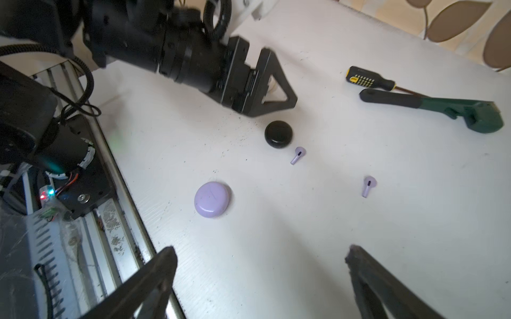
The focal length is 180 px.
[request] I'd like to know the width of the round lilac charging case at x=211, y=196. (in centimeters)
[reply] 4.8 centimeters wide.
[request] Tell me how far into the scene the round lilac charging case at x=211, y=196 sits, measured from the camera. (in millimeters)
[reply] Somewhere near 255 millimeters.
